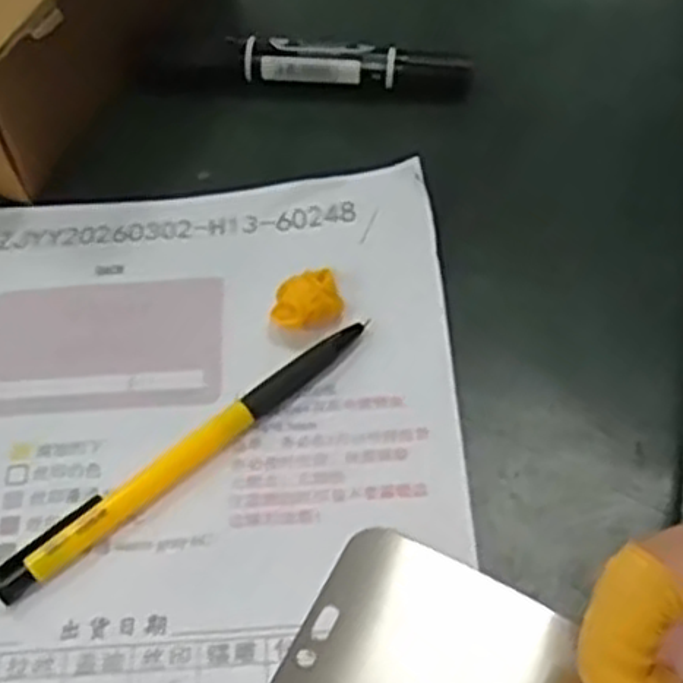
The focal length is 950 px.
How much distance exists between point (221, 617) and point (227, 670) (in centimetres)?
1.5

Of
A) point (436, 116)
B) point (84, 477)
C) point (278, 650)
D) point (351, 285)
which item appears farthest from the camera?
point (436, 116)

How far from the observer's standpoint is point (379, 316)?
33.7 cm

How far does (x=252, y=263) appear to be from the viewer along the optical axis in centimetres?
35.3

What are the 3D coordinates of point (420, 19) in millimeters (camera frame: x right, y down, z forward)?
(37, -152, 441)

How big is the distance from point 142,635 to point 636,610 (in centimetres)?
14.1

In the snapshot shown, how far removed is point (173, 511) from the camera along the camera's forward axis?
0.985ft

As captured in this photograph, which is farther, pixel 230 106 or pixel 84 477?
pixel 230 106

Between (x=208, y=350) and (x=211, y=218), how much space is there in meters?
0.061

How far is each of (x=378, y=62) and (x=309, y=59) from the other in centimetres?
2.9

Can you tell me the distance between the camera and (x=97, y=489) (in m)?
0.306

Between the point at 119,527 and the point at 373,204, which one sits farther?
the point at 373,204

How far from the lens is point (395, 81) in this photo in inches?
15.45

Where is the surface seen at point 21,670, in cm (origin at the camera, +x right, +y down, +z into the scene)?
(-9.2, 9.4, 27.6)

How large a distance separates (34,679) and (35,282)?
0.473ft

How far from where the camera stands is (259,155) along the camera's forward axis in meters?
0.379

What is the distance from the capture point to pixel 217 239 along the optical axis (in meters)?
0.361

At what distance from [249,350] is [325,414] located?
0.123 ft

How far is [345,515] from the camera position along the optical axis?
0.296m

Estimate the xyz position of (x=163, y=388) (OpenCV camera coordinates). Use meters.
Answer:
(-0.061, 0.016, 0.326)

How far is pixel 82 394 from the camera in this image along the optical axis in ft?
1.066

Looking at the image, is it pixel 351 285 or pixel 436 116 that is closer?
pixel 351 285

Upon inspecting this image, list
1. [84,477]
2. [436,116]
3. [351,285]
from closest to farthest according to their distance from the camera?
[84,477] → [351,285] → [436,116]
